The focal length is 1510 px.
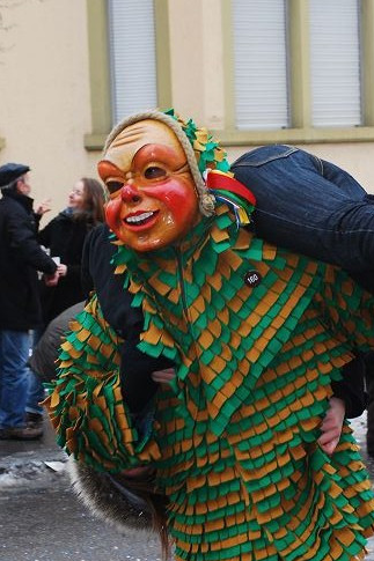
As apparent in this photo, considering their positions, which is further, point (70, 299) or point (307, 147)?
point (307, 147)

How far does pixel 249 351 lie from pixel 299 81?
1372cm

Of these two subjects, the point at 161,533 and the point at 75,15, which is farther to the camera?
the point at 75,15

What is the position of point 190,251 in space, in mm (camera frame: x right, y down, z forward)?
(7, -61, 3170)

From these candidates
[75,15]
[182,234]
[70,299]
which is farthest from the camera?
[75,15]

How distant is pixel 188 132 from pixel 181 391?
55 centimetres

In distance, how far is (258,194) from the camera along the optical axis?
3.15 m

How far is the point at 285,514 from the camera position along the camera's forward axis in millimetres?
3195

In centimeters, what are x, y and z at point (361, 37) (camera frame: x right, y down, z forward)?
(199, -277, 1726)

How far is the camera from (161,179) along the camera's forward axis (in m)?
3.15

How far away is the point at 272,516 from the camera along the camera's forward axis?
3.18 meters

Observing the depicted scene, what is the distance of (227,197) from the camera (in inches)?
123

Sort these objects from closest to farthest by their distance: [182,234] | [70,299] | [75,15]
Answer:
[182,234], [70,299], [75,15]

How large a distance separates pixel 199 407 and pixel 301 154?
1.93 ft

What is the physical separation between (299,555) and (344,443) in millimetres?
286

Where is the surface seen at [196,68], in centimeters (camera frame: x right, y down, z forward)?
(10, -220, 1574)

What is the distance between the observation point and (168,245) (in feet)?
10.3

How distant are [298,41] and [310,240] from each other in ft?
45.3

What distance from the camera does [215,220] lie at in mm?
3122

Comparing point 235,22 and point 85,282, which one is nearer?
point 85,282

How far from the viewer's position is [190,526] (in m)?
3.26

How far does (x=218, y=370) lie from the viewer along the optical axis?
314cm

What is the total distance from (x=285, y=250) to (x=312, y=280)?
88mm
